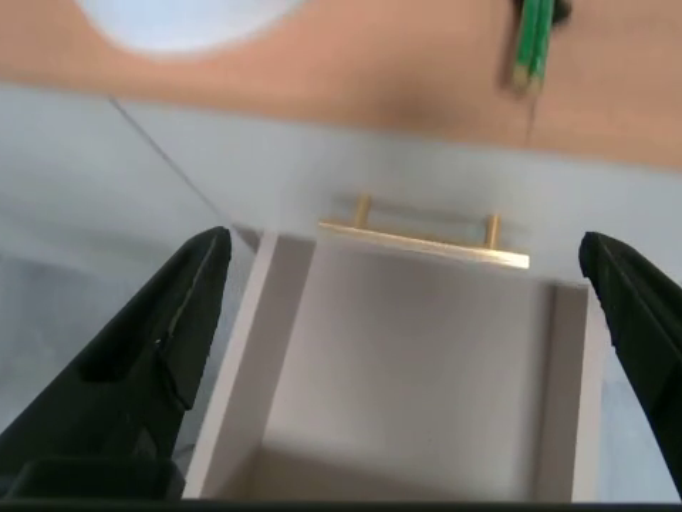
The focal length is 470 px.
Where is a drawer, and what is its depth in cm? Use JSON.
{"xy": [407, 390], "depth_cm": 54.7}
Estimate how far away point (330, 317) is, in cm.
58.2
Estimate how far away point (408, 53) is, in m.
0.238
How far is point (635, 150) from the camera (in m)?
0.206
